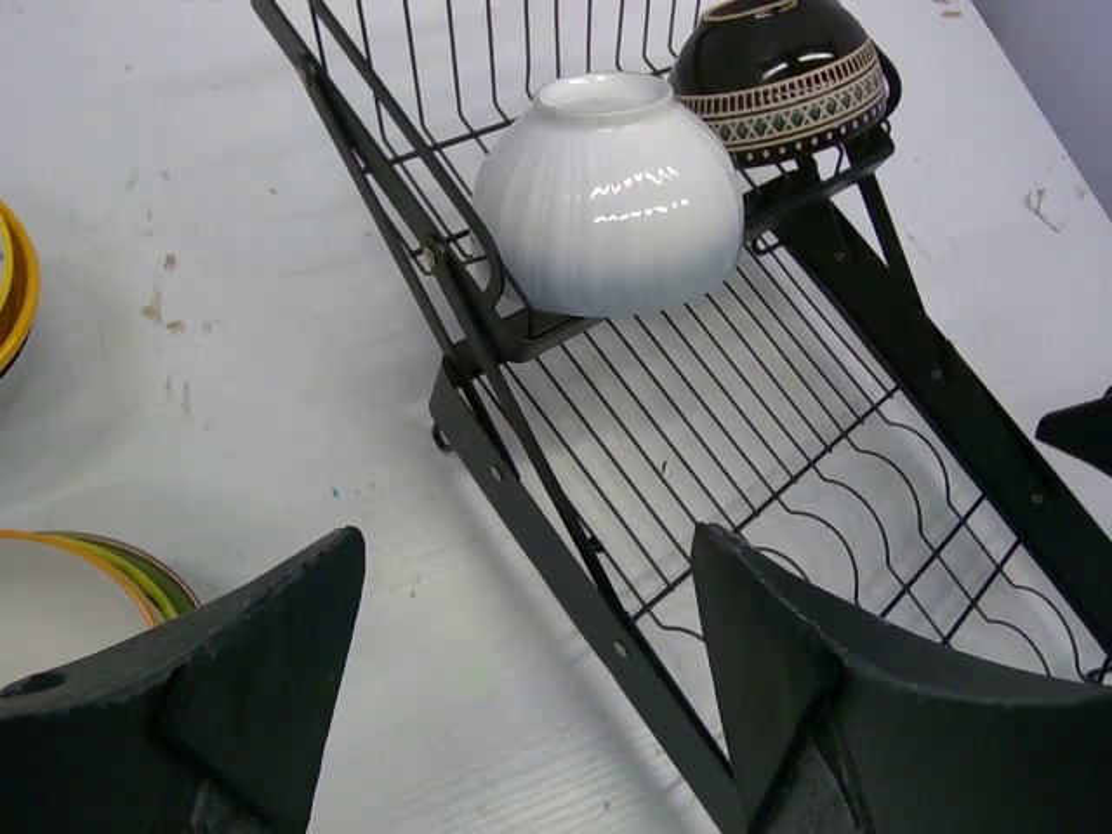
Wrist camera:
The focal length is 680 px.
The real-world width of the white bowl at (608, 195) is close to 10.0 cm.
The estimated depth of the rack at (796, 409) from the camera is 43.9 cm.
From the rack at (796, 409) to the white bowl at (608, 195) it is 24.4 cm.
